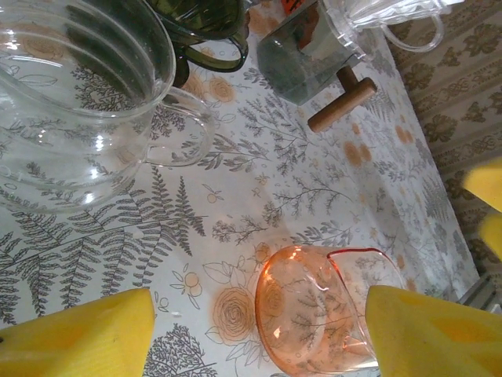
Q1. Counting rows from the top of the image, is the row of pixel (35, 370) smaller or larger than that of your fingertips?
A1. larger

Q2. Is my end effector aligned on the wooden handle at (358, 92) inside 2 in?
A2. no

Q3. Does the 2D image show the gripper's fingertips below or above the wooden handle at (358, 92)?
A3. below

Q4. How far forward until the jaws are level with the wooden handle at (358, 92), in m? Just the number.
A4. 0.254

